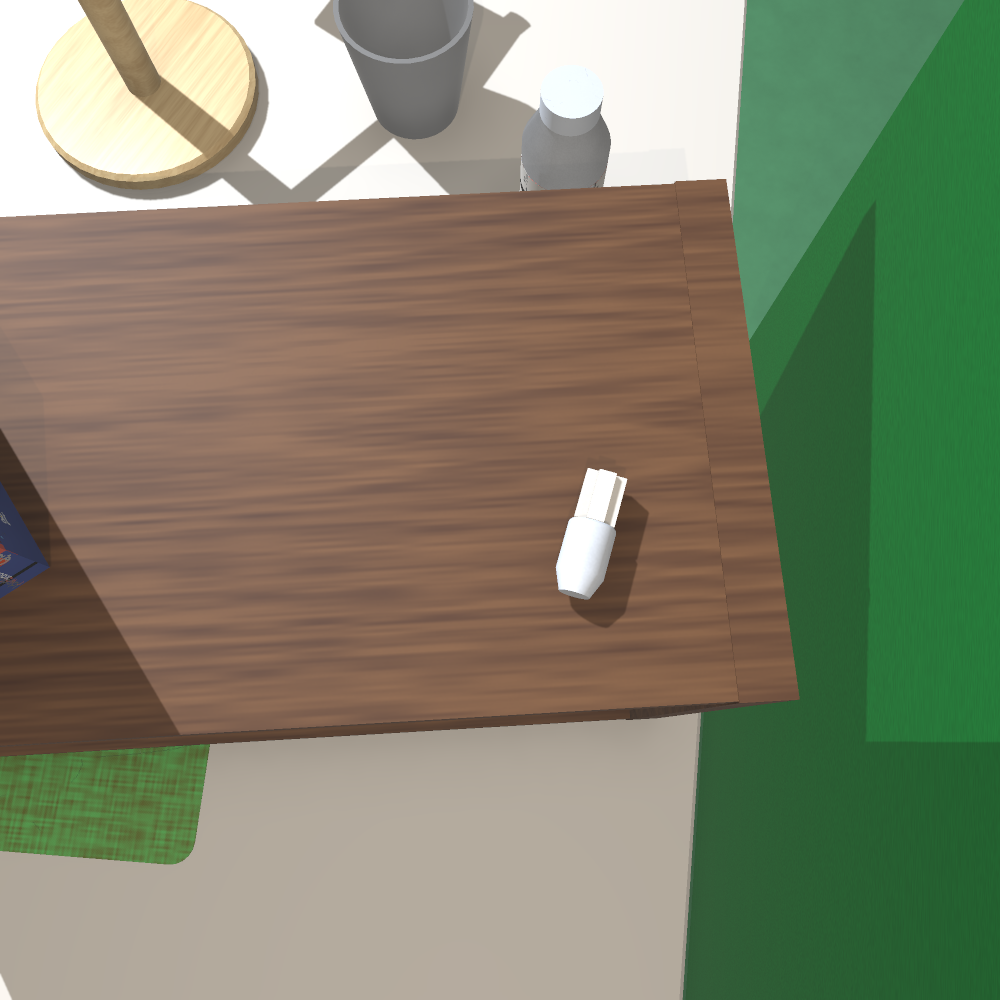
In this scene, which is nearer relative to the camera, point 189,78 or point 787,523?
point 189,78

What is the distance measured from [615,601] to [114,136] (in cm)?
46.3

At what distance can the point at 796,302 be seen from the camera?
1.034m

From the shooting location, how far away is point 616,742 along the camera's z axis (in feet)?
1.524

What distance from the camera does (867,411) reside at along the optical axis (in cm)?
77.1

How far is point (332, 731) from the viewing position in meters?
0.449

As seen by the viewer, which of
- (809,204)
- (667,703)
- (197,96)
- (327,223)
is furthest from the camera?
(809,204)

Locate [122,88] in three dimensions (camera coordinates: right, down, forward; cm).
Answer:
(-23.2, -25.3, 55.0)

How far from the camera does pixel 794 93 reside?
1.518 m

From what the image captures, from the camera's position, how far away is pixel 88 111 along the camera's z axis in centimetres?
54.6

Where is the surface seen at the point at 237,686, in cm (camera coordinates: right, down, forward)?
(-7.3, 5.2, 24.9)

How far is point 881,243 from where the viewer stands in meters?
0.786

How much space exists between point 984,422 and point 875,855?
0.319m

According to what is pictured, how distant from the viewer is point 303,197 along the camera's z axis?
0.547 m

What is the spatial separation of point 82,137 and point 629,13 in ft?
1.156

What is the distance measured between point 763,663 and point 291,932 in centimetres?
30.9

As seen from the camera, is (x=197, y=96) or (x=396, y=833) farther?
(x=197, y=96)

